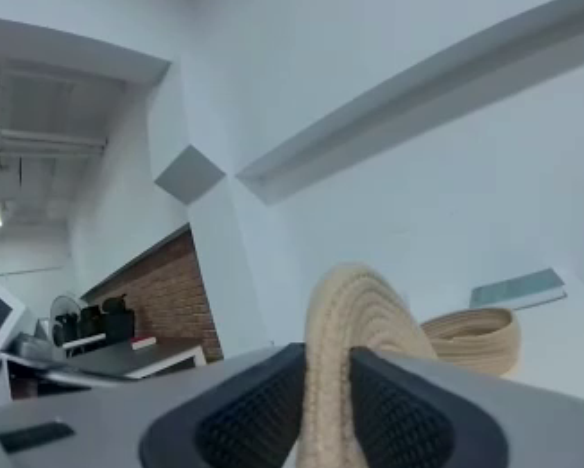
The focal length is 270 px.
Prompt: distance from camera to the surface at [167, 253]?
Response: 210.8 cm

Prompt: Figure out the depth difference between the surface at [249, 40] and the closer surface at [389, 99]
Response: 23.7 cm

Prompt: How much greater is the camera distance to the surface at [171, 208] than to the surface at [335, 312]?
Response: 160.8 cm

